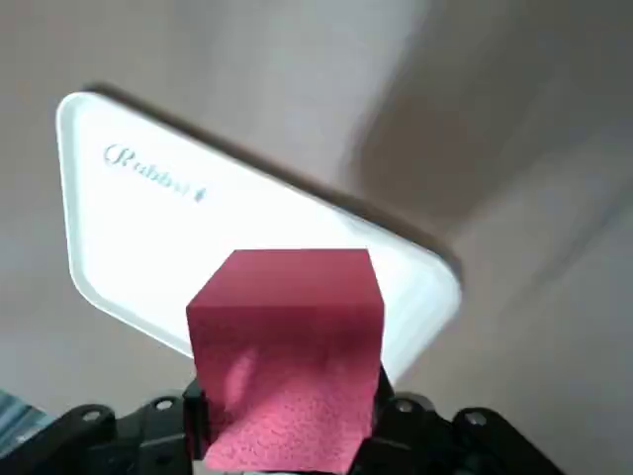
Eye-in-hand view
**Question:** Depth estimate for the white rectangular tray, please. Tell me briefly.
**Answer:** 29.6 centimetres or so.

